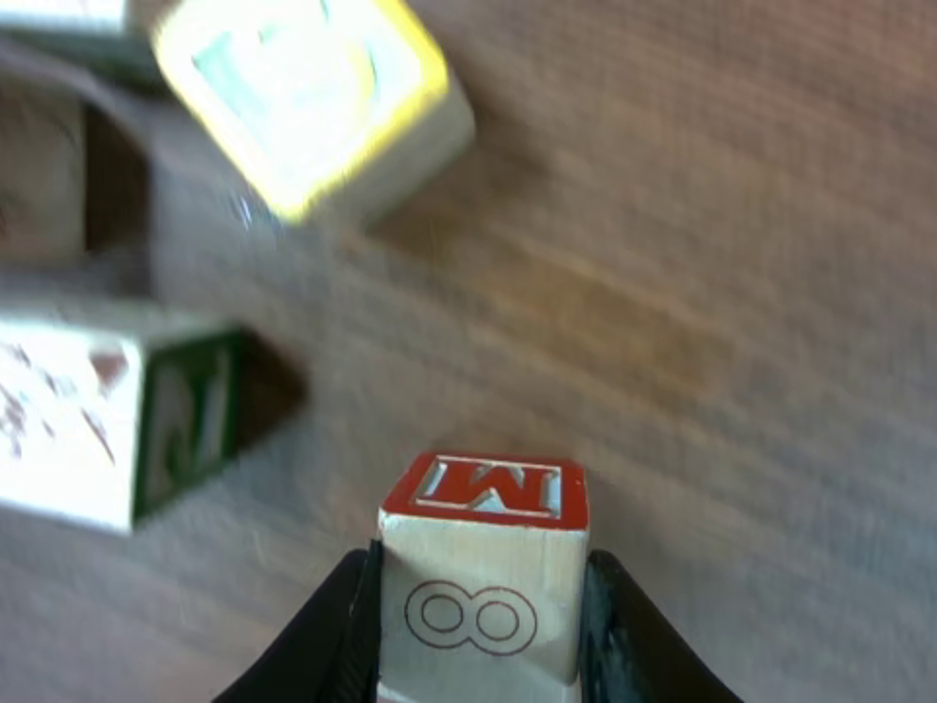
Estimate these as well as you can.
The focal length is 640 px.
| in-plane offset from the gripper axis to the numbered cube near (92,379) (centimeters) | left by 6 / up by 3 |
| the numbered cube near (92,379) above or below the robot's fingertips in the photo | above |
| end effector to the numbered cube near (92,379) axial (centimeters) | 1 |
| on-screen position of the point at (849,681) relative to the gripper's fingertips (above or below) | below |
